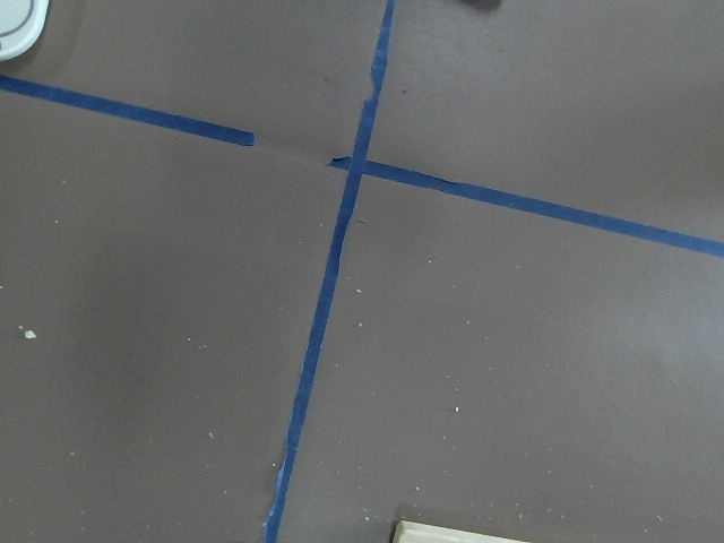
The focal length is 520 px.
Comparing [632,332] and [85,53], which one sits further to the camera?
[632,332]

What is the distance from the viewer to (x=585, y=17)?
0.370 metres

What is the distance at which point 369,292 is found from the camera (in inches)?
14.35

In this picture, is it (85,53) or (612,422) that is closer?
(85,53)

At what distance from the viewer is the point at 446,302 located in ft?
1.207

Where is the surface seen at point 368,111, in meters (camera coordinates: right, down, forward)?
(0.003, -0.110, 0.362)

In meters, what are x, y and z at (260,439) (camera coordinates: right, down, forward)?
(-0.071, 0.117, 0.361)

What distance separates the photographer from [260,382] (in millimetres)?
361

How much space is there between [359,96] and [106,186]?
18.1cm

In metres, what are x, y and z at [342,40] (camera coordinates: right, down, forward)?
(-0.015, -0.158, 0.360)

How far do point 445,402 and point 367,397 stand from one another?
5.5cm

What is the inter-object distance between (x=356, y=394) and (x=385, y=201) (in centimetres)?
13.6

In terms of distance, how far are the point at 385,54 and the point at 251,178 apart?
12.6 centimetres

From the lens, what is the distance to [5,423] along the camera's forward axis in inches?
13.77

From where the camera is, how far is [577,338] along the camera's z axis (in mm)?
374

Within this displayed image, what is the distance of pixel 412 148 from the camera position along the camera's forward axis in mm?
364

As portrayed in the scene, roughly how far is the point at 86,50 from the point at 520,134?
0.301m

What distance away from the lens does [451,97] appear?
0.365m

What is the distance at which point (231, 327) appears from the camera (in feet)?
1.177

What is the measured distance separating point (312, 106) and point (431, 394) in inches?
8.51
